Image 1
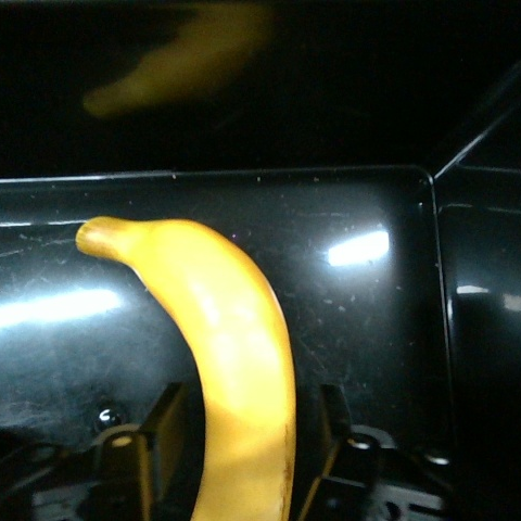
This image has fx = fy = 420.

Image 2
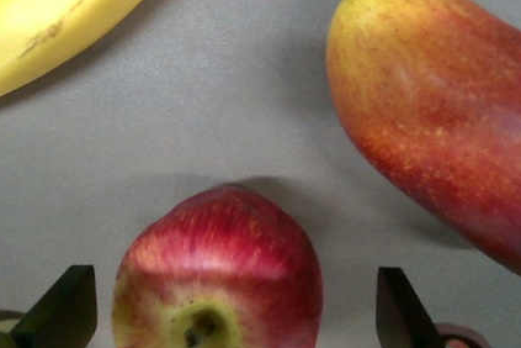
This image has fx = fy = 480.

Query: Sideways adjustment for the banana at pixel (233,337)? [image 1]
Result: 0.5 cm to the left
